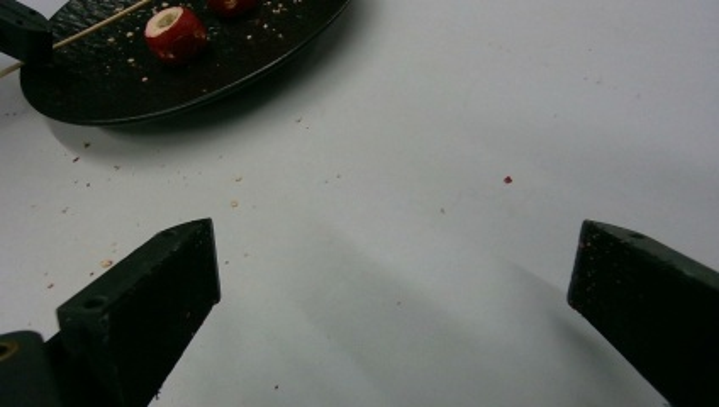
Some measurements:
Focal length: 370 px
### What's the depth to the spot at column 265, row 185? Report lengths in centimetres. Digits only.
15

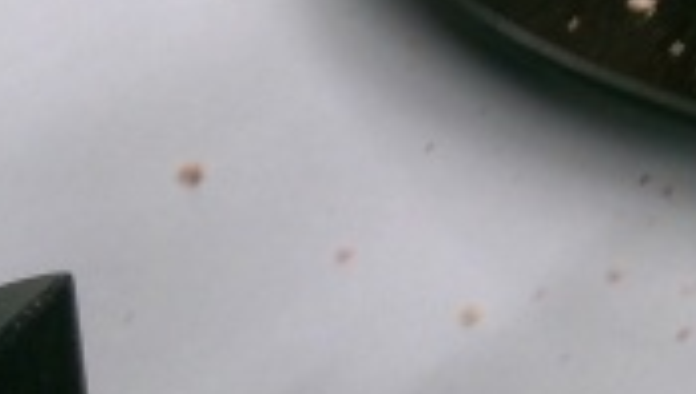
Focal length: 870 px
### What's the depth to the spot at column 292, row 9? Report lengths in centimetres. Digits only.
18

